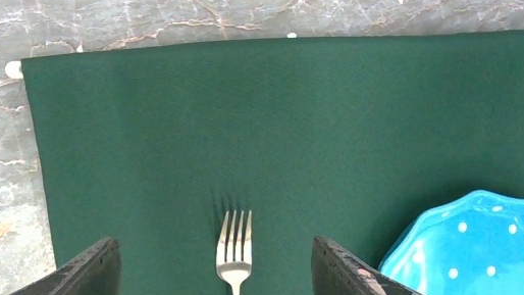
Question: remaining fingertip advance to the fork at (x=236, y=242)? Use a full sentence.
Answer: The remaining forward travel before the fingers are even with the fork at (x=236, y=242) is 10.0 cm.

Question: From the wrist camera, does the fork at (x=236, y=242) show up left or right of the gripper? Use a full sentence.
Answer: The lateral correction needed for the fork at (x=236, y=242) is to the right.

